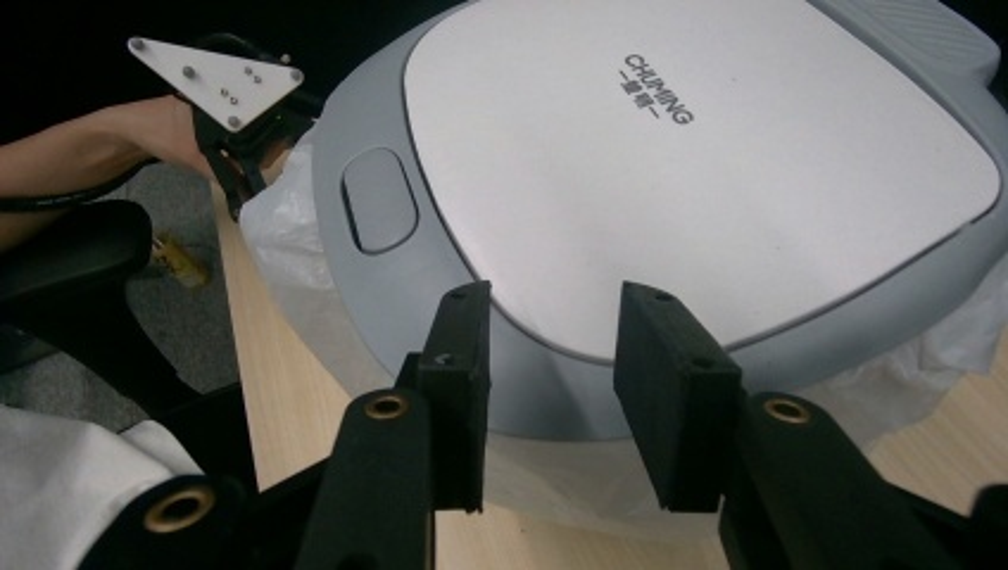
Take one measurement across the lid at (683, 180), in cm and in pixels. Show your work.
Real size ≈ 15.6 cm
Edge pixels: (429, 180), (997, 180)
Apparent size = 997 - 429 = 568 px
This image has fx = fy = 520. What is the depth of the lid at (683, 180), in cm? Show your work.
Depth = focal length × real size / apparent size = 520 × 15.6 / 568 = 14.3 cm
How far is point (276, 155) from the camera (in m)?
0.395
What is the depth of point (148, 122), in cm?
40.1
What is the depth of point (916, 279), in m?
0.128
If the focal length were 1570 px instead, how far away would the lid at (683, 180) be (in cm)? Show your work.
Depth = focal length × real size / apparent size = 1570 × 15.6 / 568 = 43.1 cm
